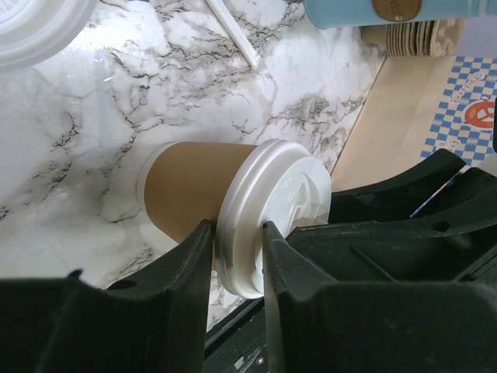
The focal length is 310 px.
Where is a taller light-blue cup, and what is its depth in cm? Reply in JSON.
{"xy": [327, 13], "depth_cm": 29.3}
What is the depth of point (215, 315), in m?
0.303
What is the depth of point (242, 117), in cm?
26.4
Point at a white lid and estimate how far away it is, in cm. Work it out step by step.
Pixel: (282, 186)
Opposite edges: (216, 269), (314, 158)
Size in pixels = √((314 − 216)² + (269 − 158)²) = 148 px
Physical size ≈ 7.7 cm
Distance = focal length × physical size / size in pixels = 310 × 7.7 / 148 = 16.1 cm
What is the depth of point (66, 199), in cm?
16.5
